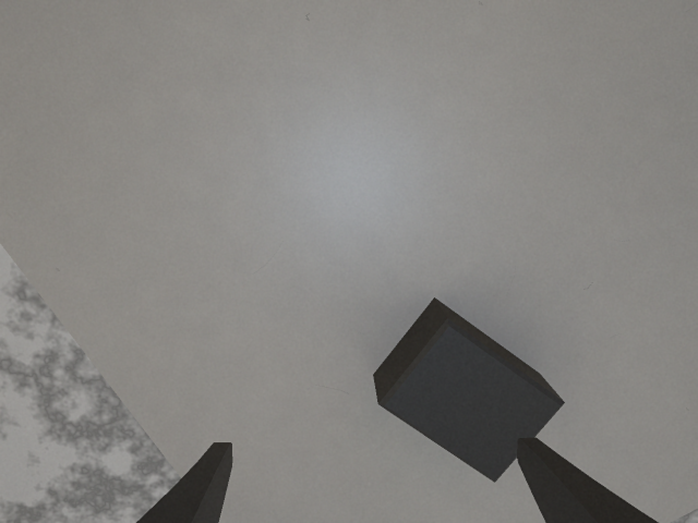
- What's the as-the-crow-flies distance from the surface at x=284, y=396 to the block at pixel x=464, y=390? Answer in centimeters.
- 6.6 centimeters
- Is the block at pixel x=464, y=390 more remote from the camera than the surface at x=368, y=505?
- no
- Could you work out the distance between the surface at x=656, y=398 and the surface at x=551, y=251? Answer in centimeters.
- 7.1 centimeters
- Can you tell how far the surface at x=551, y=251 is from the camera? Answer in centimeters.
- 19.6 centimeters
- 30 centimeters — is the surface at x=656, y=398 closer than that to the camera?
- yes
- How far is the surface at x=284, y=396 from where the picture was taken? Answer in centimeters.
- 20.6 centimeters
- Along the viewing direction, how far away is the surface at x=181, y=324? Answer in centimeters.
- 19.8 centimeters
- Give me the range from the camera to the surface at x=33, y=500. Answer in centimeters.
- 21.2 centimeters
